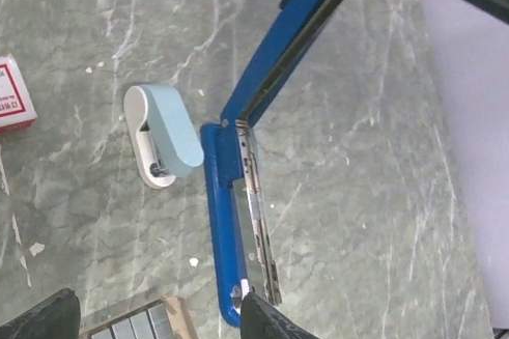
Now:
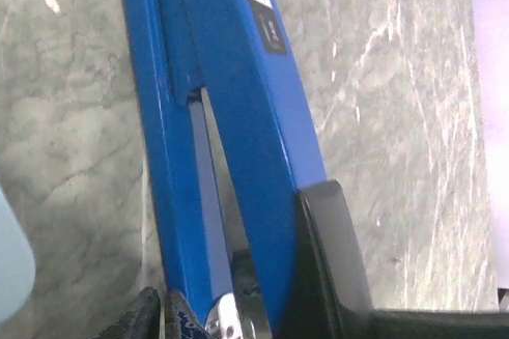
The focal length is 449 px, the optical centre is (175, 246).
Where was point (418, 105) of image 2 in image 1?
[396, 165]
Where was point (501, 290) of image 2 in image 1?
[502, 330]
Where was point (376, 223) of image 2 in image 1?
[362, 225]
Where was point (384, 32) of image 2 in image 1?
[367, 120]
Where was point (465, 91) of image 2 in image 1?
[442, 166]
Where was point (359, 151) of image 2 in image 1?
[348, 181]
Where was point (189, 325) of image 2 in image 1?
on the gripper
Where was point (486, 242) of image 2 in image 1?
[473, 277]
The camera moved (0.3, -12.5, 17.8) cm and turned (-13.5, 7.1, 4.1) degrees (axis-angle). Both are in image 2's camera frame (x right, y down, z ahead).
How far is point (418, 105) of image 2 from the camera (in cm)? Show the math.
In image 1: (396, 165)
Lens distortion: small
With the camera's turn undone = (396, 165) rotated by (13.5, -7.1, -4.1) degrees = (334, 42)
Shift in x = 334 - 418 = -84 px
Pixels from centre = 334 - 175 = 159 px
Depth = (focal length · move right - pixels from centre · move ahead) / shift = (449 · 0.3 - 159 · 17.8) / (-84) = (134.7 - 2830.2) / (-84) = -2695.5 / (-84) = 32.1 cm
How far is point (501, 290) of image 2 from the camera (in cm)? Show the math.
In image 1: (502, 330)
Lens distortion: small
With the camera's turn undone = (502, 330) rotated by (13.5, -7.1, -4.1) degrees = (422, 201)
Shift in y = 201 - 290 = -89 px
Pixels from centre = 201 - 246 = -45 px
Depth = (focal length · move down - pixels from centre · move ahead) / shift = (449 · (-12.5) - (-45) · 17.8) / (-89) = (-5612.5 - (-801)) / (-89) = -4811.5 / (-89) = 54.1 cm
